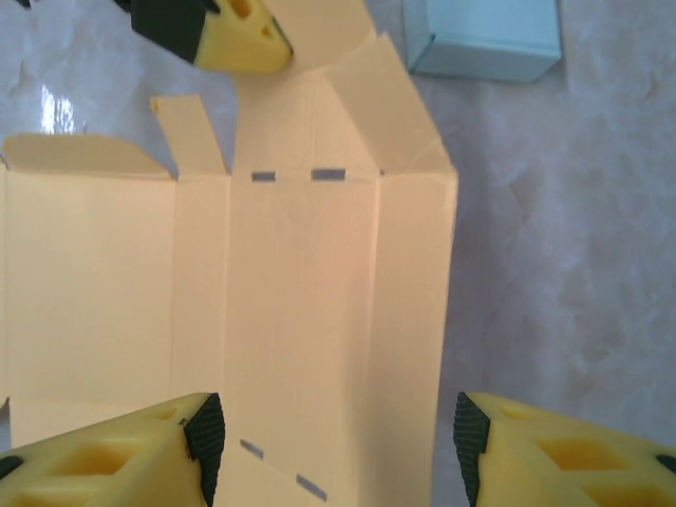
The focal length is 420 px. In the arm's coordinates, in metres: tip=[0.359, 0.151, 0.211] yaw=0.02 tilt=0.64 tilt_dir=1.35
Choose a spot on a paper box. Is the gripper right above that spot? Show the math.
Paper box: pixel (280, 284)
Where the gripper would land: (302, 374)
Error right in the image ≈ -0.009 m
Error up in the image ≈ 0.039 m
Image right, in the arm's axes = (cos(yaw), sin(yaw)) = (cos(0.02), sin(0.02)) = (1.000, 0.020)
Image up, in the arm's axes = (-sin(yaw), cos(yaw)) = (-0.020, 1.000)
Move = error right × image right + error up × image up = -0.009 × (1.000, 0.020) + 0.039 × (-0.020, 1.000) = (-0.010, 0.039) m
New position = tip + move = (0.359, 0.151) + (-0.010, 0.039) = (0.349, 0.190) m
Distance to move = √((-0.010)² + 0.039²) = 0.040 m
Lined up (within 0.02 m)? 0.040 ≥ 0.02, so no
